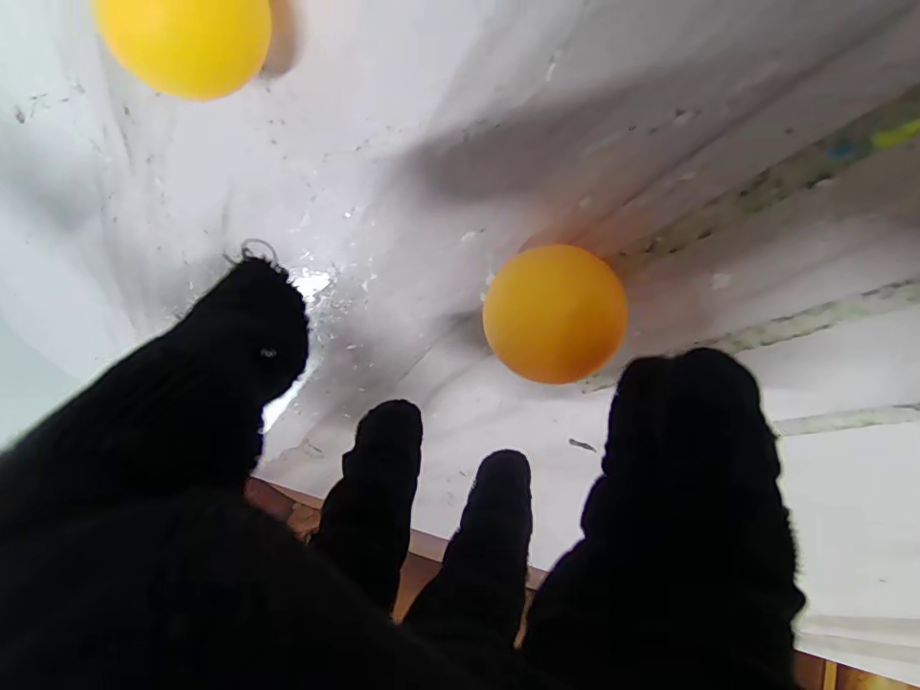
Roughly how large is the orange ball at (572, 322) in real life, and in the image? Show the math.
Actual size ~ 3.9 cm
Endpoints: (492, 282), (620, 346)
Size in pixels = sqrt((620 - 492)**2 + (346 - 282)**2) = 143 px
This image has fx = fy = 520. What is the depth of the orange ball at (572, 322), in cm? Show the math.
Distance from the camera = focal length * actual size / size in pixels = 520 * 3.9 / 143 = 14.2 cm
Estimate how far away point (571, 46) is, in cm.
11.1
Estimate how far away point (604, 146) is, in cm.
12.5
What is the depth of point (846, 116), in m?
0.098
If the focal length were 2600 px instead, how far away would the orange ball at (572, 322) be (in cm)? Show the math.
Distance from the camera = focal length * actual size / size in pixels = 2600 * 3.9 / 143 = 70.9 cm
